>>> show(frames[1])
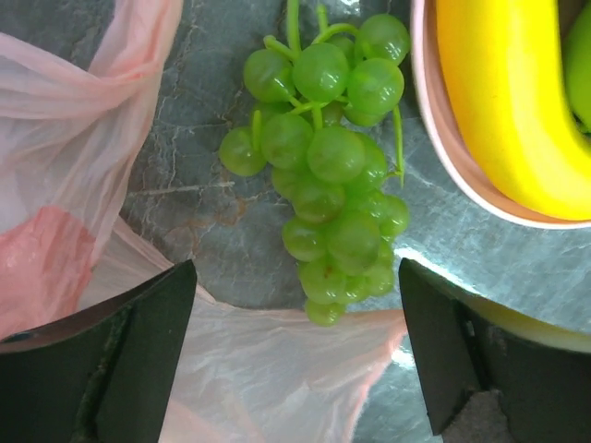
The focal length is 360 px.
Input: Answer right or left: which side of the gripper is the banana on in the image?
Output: right
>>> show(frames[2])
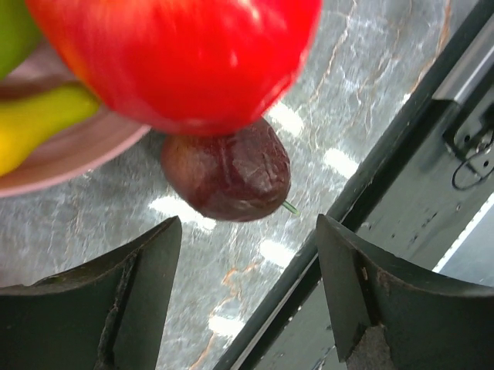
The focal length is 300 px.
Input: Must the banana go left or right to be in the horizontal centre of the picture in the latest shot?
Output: right
